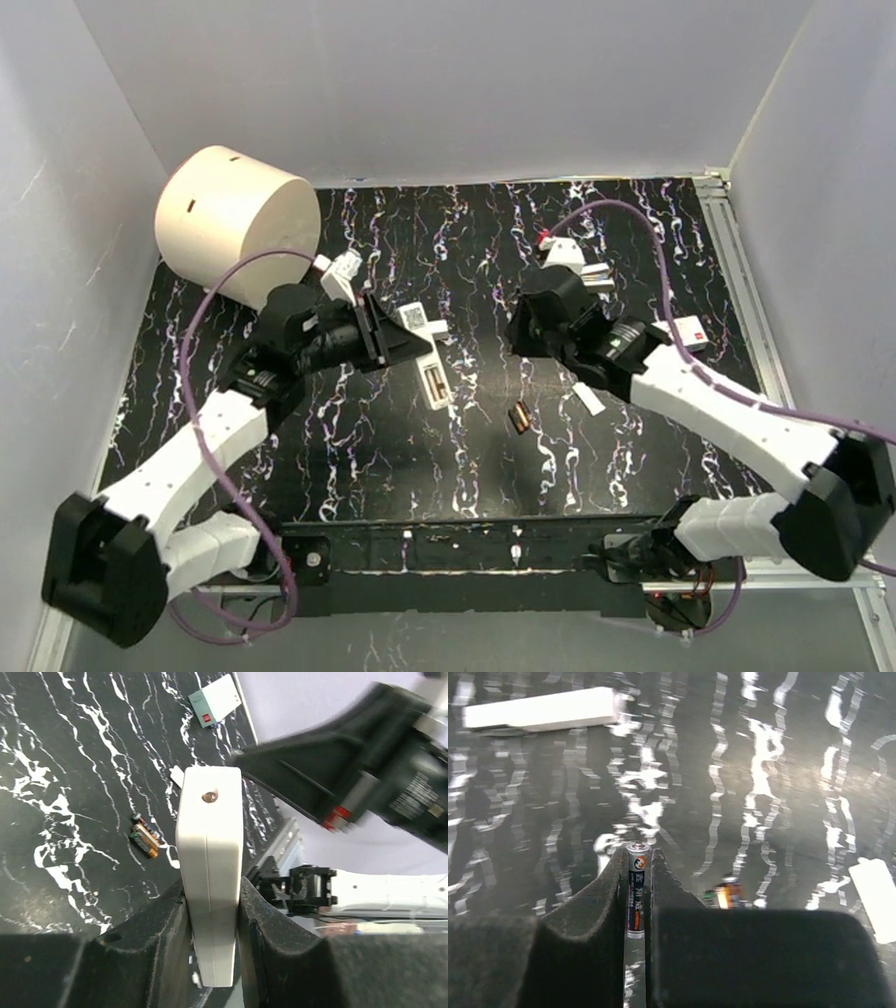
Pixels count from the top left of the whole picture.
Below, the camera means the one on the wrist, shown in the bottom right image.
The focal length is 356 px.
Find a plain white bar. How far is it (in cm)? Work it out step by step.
Pixel: (544, 709)
Endpoints: (463, 722), (625, 703)
Size in the image = sqrt((625 - 463)**2 + (722 - 703)**2) = 163 px
Actual size ~ 16.3 cm
Depth = focal length * actual size / size in the image = 356 * 16.3 / 163 = 35.6 cm
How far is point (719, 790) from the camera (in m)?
0.308
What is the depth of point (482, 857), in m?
0.379
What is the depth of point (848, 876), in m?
0.280
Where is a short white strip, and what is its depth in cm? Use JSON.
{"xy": [883, 899], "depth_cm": 27.1}
